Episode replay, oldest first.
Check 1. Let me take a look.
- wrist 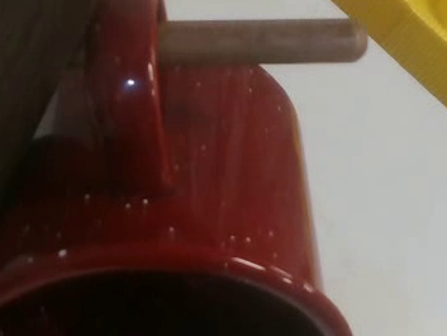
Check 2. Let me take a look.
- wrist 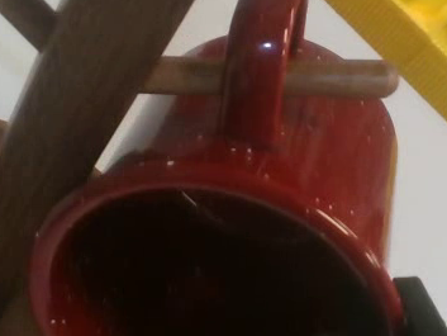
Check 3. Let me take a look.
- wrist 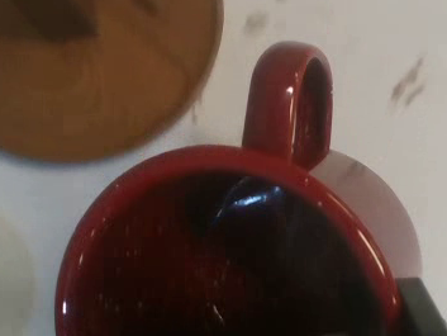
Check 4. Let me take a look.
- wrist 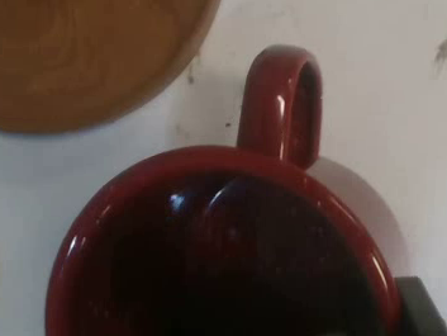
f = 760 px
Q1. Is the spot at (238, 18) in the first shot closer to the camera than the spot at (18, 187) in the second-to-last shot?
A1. nope

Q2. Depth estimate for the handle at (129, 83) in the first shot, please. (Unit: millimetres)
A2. ~152 mm

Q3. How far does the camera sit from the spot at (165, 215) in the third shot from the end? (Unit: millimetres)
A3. ~227 mm

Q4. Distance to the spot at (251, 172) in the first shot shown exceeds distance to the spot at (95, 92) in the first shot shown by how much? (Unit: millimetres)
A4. ~26 mm

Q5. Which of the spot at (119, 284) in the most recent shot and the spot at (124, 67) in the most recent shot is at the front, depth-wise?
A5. the spot at (119, 284) in the most recent shot

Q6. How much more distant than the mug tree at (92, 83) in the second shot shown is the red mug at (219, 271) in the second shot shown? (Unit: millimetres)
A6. ~57 mm

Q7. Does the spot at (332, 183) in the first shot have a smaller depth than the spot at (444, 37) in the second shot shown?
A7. yep

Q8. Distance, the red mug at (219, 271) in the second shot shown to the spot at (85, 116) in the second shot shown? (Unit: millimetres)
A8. ~73 mm

